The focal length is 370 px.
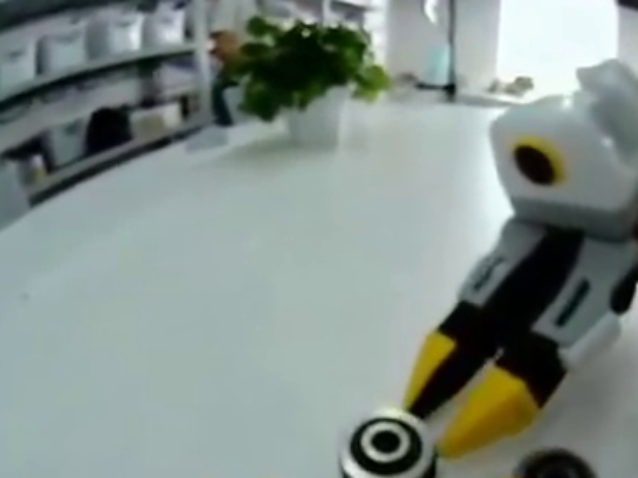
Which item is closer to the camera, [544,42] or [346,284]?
[346,284]

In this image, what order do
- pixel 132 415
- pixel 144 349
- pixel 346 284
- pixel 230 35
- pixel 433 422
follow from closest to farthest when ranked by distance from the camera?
pixel 433 422 → pixel 132 415 → pixel 144 349 → pixel 346 284 → pixel 230 35

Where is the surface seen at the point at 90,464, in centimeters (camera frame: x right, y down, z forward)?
(-13.6, 11.4, 15.3)

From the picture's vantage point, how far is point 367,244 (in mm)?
345

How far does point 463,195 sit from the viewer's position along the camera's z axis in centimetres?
45.9

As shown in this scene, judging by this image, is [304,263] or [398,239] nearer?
[304,263]

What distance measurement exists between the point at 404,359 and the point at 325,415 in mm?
60

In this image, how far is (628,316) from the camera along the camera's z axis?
0.213 meters

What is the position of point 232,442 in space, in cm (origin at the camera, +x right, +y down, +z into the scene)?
(-4.8, 9.9, 16.6)

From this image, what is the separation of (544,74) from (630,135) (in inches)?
204.04

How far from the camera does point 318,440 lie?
16.2cm

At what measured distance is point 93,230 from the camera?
0.499 metres

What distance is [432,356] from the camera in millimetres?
167

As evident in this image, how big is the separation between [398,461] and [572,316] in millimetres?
95

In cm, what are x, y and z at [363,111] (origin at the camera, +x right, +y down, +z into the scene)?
(15.0, -48.2, 133.6)

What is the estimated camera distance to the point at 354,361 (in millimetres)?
210

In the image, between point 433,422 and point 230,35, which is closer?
point 433,422

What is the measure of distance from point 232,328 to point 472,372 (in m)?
0.161

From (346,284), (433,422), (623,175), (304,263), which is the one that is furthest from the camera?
(304,263)

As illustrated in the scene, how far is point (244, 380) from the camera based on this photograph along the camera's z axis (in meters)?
0.204

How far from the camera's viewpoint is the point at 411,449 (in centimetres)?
13.2

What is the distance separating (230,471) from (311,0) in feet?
12.501

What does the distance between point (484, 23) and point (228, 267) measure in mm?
5332
